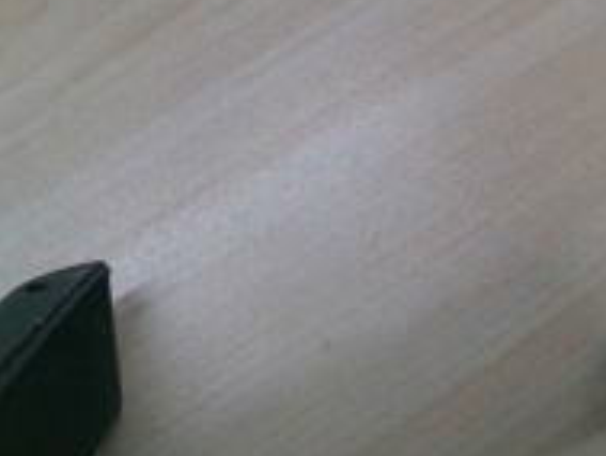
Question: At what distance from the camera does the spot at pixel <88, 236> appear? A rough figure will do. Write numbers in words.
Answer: Eleven centimetres.

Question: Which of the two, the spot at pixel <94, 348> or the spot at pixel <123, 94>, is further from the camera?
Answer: The spot at pixel <123, 94>.

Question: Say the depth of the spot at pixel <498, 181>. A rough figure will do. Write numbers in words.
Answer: Eleven centimetres.

